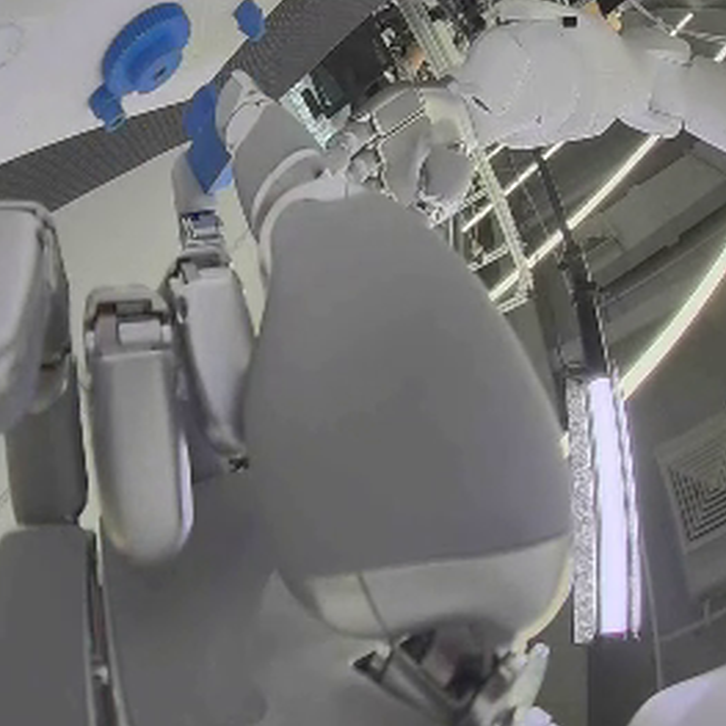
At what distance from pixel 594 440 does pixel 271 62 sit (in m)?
0.743

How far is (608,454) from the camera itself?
0.624 m

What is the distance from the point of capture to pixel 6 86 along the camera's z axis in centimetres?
9.9

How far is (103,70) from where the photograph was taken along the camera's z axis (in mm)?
151

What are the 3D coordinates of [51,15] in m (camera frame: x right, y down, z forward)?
(-0.129, -0.111, 0.088)

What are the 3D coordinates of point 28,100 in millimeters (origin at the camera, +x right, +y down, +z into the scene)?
(-175, -102, 121)

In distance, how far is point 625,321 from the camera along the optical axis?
288.6 centimetres

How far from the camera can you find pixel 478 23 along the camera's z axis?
64.5 cm

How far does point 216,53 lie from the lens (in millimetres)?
267

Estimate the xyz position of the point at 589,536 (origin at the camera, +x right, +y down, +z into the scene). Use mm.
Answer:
(393, 256, 594)

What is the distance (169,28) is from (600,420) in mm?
783

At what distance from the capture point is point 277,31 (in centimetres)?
33.5

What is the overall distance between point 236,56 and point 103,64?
0.204 metres

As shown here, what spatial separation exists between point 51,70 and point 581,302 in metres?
0.868

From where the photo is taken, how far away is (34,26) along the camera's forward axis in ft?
0.279

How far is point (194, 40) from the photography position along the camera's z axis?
214 mm
